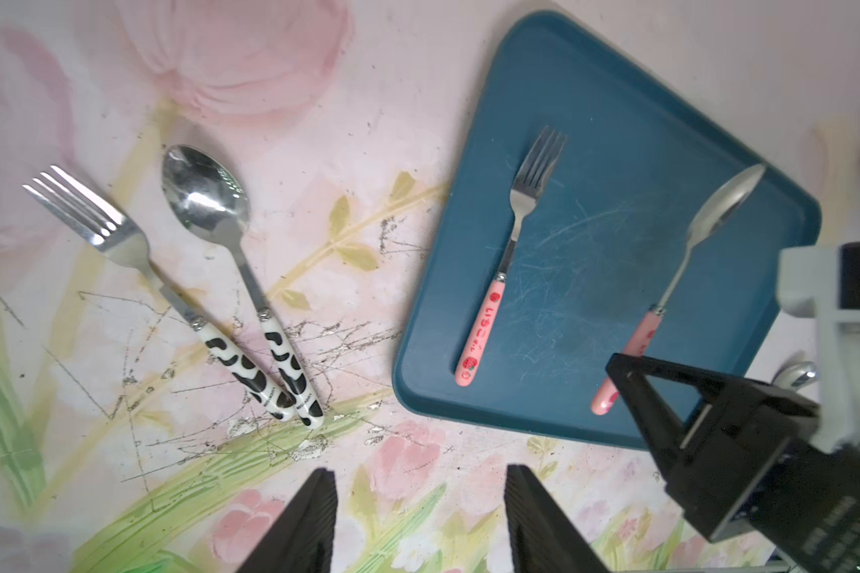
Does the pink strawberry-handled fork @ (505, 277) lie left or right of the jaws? right
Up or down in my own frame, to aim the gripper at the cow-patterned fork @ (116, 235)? up
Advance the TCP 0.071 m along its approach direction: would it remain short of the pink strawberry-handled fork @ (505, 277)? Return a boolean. true
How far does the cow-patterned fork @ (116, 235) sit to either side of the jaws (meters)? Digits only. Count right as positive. -0.168
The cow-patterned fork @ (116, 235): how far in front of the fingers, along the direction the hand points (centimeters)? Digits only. 11.8
